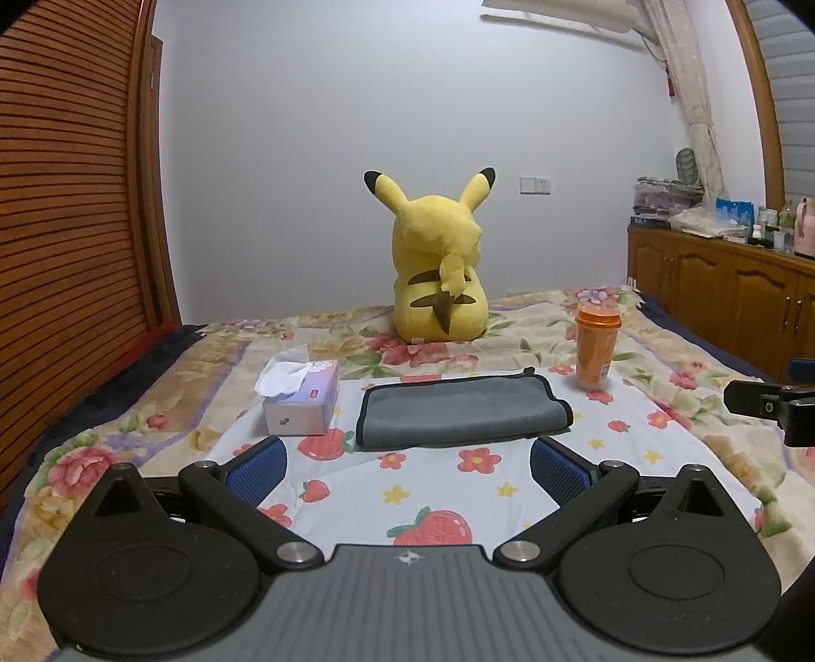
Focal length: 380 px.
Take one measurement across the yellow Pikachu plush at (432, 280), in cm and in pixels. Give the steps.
Real size ≈ 36.2 cm
Edge pixels: (430, 195), (434, 341)
Apparent size = √((434 - 430)² + (341 - 195)²) = 146 px
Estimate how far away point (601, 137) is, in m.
1.68
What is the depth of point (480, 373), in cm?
71.6
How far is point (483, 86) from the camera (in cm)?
158.3
